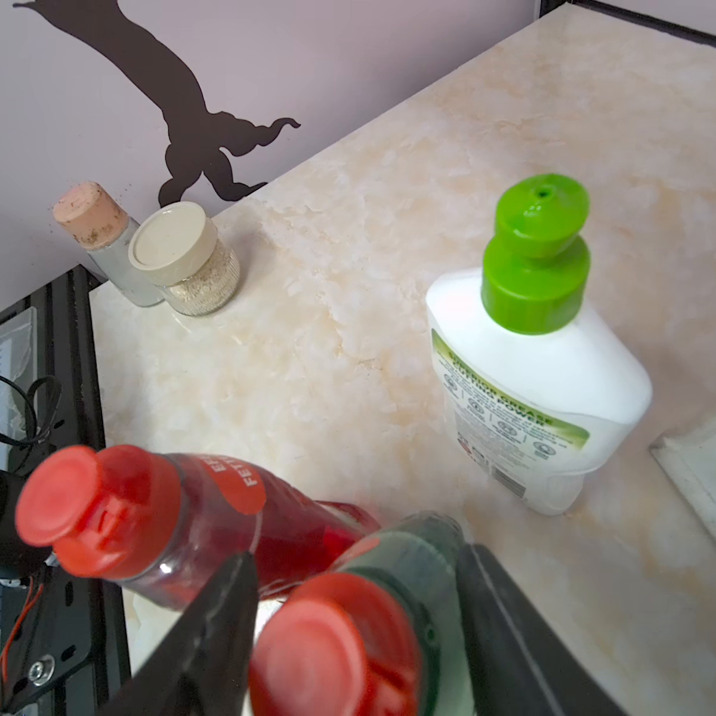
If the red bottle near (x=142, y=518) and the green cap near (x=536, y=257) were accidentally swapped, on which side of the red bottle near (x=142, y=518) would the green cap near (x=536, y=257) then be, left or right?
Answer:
left
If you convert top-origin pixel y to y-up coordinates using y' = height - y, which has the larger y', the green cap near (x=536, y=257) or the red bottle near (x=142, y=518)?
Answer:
the green cap
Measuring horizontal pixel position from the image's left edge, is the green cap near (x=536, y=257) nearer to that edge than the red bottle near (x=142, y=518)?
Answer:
no
